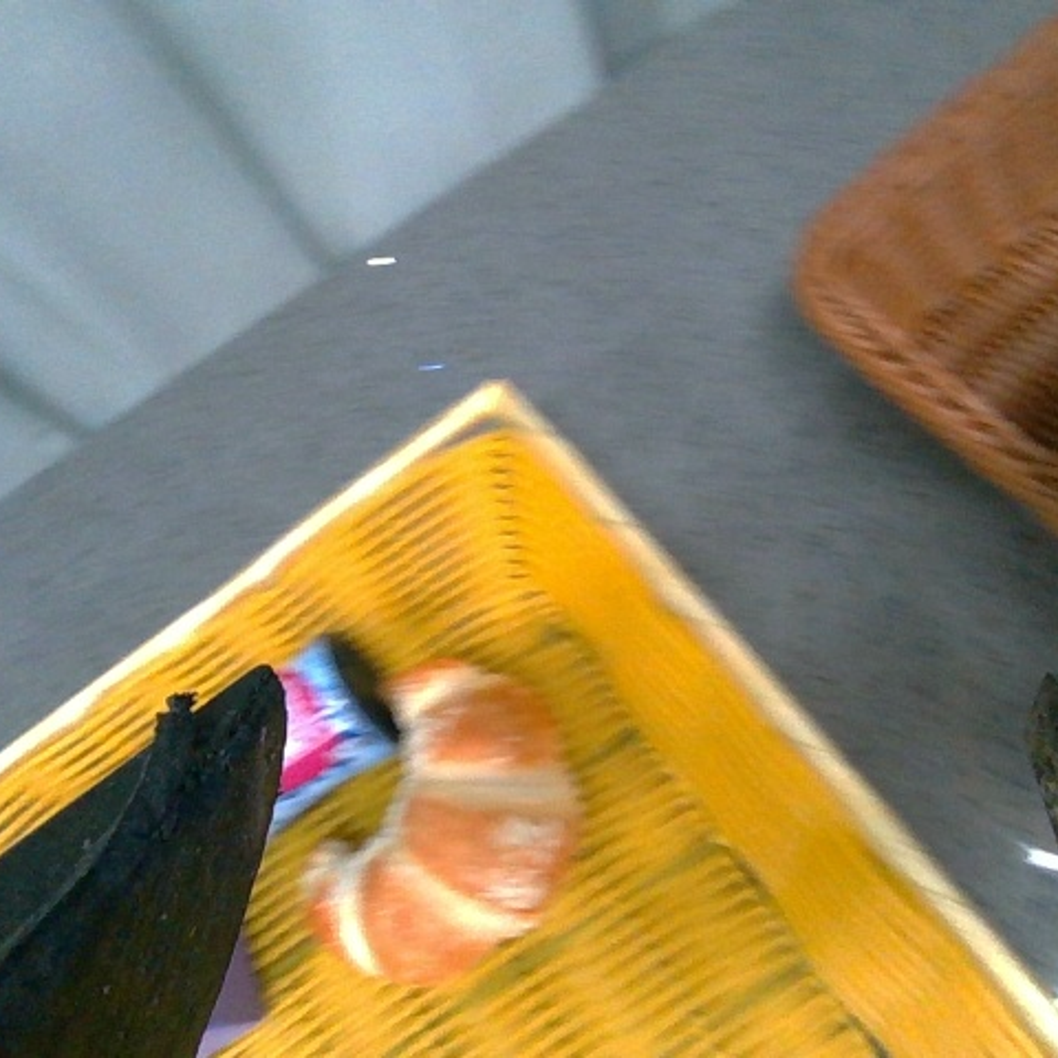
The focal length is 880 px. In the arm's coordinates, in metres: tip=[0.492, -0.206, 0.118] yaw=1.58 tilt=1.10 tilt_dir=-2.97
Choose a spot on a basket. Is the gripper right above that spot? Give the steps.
Basket: at (748, 909)
Where the gripper would land: (781, 935)
Offset right in the image ~ -0.009 m
Offset up in the image ~ 0.008 m
Image right, in the arm's axes = (cos(yaw), sin(yaw)) = (cos(1.58), sin(1.58)) = (-0.009, 1.000)
Image up, in the arm's axes = (-sin(yaw), cos(yaw)) = (-1.000, -0.009)
Move = offset right * image right + offset up * image up = -0.009 * (-0.009, 1.000) + 0.008 * (-1.000, -0.009) = (-0.008, -0.009) m
Target = tip + move = (0.492, -0.206) + (-0.008, -0.009) = (0.484, -0.215) m
Distance to move = sqrt((-0.008)**2 + (-0.009)**2) = 0.012 m
Lined up (within 0.02 m)? 0.012 < 0.02, so yes
